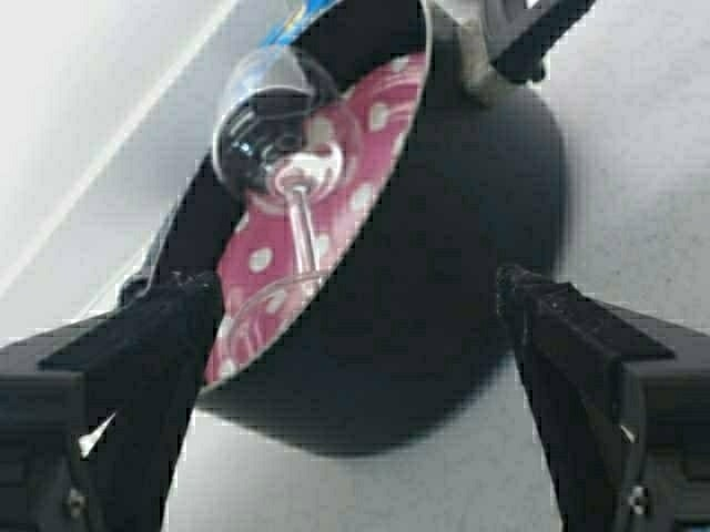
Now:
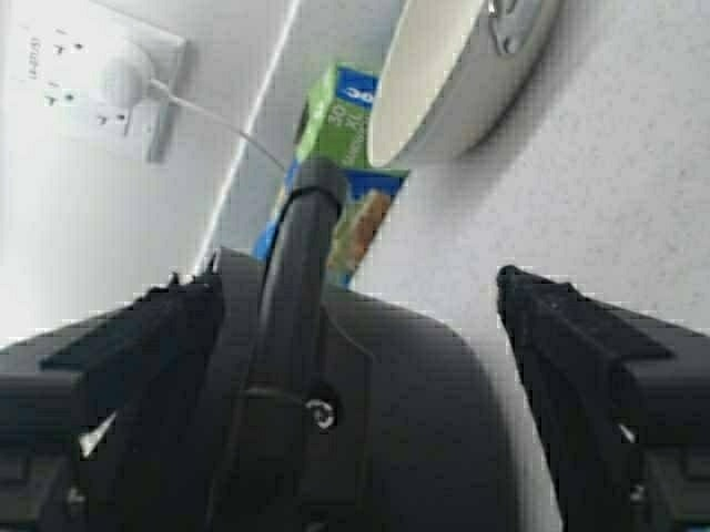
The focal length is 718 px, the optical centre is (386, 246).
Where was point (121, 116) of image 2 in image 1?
out of view
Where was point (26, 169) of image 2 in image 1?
out of view
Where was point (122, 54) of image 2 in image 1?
out of view
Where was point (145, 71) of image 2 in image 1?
out of view
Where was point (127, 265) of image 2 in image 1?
[117, 65]
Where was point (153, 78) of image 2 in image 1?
out of view
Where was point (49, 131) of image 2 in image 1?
out of view
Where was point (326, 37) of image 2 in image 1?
out of view
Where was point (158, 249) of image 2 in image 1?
[155, 56]
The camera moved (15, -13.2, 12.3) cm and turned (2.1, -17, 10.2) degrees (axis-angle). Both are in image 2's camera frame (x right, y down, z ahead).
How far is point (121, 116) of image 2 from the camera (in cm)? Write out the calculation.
In image 1: out of view, so can't triangulate
Depth ≈ 49.4 cm
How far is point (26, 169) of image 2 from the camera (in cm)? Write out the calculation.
In image 1: out of view, so can't triangulate
Depth ≈ 53.3 cm
